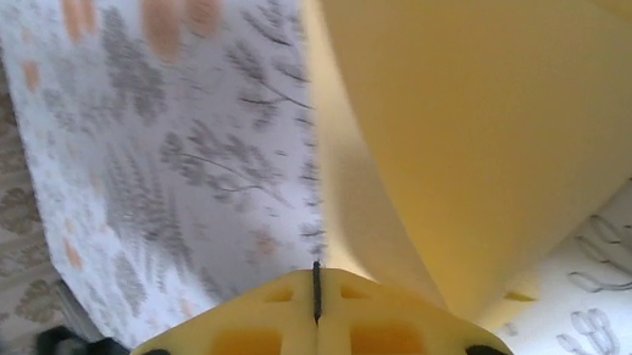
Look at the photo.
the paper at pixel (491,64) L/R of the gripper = right
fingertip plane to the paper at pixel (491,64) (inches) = 0.6
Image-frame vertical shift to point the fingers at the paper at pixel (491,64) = up
